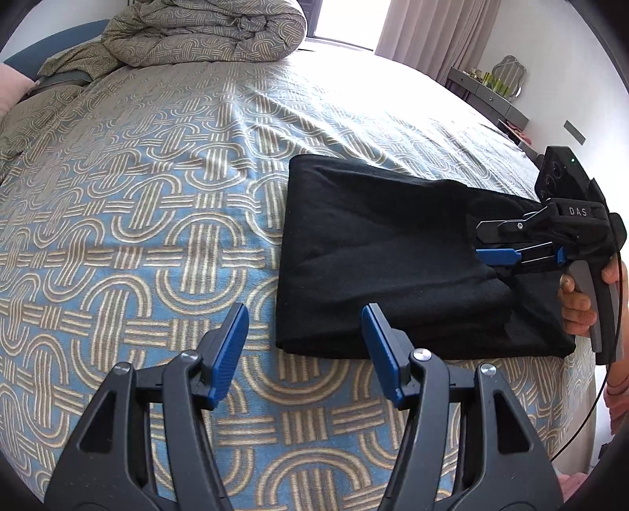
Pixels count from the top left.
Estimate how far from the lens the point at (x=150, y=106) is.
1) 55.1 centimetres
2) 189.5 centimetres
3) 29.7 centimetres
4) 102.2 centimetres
3
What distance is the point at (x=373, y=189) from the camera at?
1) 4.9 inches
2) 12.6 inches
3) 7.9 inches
3
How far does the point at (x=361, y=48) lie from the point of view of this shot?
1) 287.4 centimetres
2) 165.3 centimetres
2
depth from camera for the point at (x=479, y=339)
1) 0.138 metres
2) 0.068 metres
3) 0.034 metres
1
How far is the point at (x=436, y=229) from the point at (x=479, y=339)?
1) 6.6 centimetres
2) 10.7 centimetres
2
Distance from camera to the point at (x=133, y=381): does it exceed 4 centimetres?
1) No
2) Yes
2
